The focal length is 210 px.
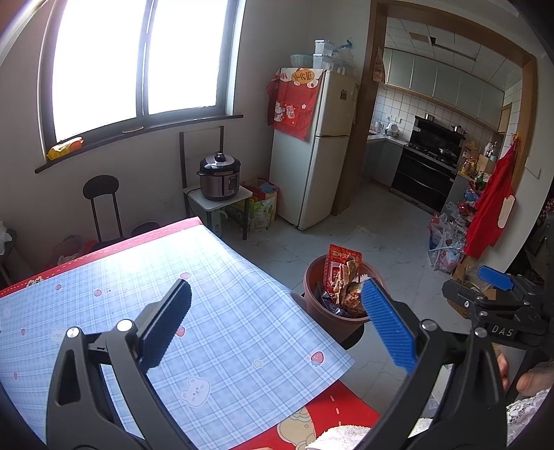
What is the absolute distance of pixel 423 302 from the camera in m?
1.31

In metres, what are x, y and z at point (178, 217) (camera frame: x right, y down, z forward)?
(-0.800, -0.034, 1.594)

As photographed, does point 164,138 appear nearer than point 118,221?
No

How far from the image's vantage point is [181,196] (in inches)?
59.89

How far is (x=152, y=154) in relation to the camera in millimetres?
1181

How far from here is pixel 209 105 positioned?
1.46 m

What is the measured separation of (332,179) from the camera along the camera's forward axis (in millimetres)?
1821

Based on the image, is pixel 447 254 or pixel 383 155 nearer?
pixel 447 254

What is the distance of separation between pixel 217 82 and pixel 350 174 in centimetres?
149.4

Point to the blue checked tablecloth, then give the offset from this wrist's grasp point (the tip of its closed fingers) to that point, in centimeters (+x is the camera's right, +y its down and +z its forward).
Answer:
[207, 311], offset (-15.6, 16.5, 29.8)

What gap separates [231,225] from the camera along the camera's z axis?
1.86 m

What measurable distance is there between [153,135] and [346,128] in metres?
1.46

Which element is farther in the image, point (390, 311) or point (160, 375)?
point (160, 375)

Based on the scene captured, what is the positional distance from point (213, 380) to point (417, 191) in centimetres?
330.6

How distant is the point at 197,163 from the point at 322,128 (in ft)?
3.12

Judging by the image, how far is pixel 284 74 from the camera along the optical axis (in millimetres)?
1388

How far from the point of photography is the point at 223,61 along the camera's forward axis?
129.1 centimetres

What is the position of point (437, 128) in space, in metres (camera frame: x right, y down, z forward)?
(2.450, -1.430, 2.335)
